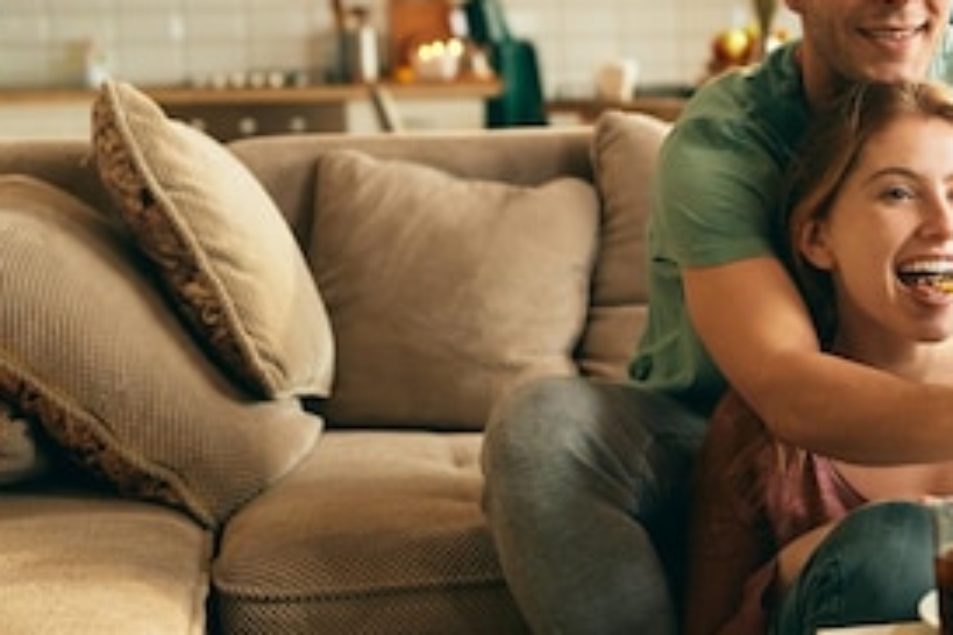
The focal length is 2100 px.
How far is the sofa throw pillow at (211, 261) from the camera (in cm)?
243.4
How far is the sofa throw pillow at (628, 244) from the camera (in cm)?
290.4
